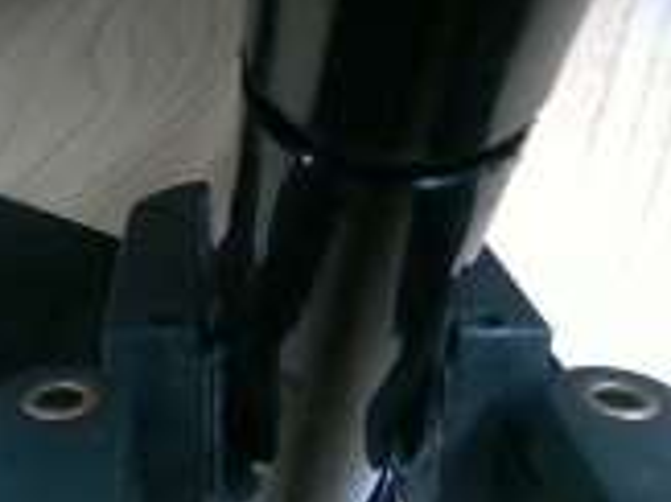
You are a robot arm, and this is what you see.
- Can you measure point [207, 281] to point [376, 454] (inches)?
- 0.9 in or so.
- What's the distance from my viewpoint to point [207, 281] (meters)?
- 0.087 m from the camera.
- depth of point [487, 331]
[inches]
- Approximately 3.2 in.
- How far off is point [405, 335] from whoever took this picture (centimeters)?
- Close to 7.3 cm.
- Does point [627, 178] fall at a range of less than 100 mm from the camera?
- no
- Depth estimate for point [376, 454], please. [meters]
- 0.085 m or so.
